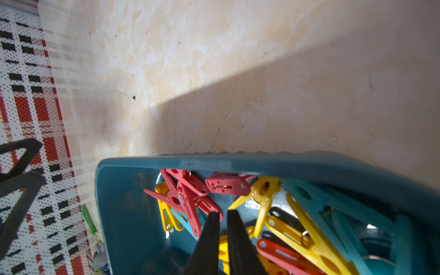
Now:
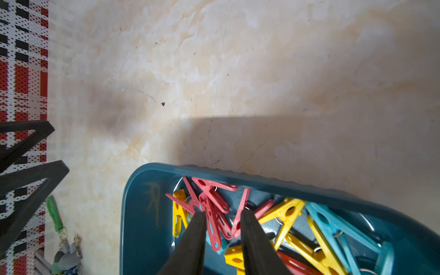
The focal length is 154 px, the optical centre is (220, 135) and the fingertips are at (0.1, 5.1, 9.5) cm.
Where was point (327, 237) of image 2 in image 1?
[313, 218]
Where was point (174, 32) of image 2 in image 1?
[126, 16]
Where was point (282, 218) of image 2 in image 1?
[257, 199]
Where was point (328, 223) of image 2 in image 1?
[311, 199]
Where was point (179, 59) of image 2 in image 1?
[136, 44]
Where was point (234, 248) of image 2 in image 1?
[220, 238]
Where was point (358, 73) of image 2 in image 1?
out of view
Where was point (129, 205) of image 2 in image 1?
[104, 207]
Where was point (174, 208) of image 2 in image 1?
[159, 202]
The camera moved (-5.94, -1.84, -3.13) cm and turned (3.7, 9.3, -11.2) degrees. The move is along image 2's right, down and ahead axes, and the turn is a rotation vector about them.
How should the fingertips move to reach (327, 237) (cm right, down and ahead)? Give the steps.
Match in image 1: (313, 218)
Lens distortion: small
Without the rotation = (313, 218) rotated by (-3.7, -9.3, 11.2) degrees = (267, 238)
Disparity in x = 267 - 327 = -60 px
Pixels from centre = 267 - 220 = 47 px
Depth = (focal length · move right - pixels from centre · move ahead) / disparity = (154 · (-5.94) - 47 · (-3.13)) / (-60) = (-914.76 - (-147.11)) / (-60) = -767.65 / (-60) = 12.8 cm
Right of the camera ≈ 8.9 cm
Down from the camera ≈ 7.9 cm
Offset = (right, down, depth) - fingertips = (8.9, 7.9, 12.8) - (0.1, 5.1, 9.5) = (8.8, 2.8, 3.3) cm
Between the fingers? no
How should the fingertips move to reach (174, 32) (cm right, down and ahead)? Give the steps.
Match in image 1: (126, 16)
Lens distortion: small
Without the rotation = (126, 16) rotated by (-3.7, -9.3, 11.2) degrees = (121, 1)
Disparity in x = 121 - 174 = -53 px
Pixels from centre = 121 - 220 = -99 px
Depth = (focal length · move right - pixels from centre · move ahead) / disparity = (154 · (-5.94) - (-99) · (-3.13)) / (-53) = (-914.76 - 309.87) / (-53) = -1224.63 / (-53) = 23.1 cm
Right of the camera ≈ -6.9 cm
Down from the camera ≈ -14.5 cm
Offset = (right, down, depth) - fingertips = (-6.9, -14.5, 23.1) - (0.1, 5.1, 9.5) = (-7.0, -19.6, 13.6) cm
Between the fingers? no
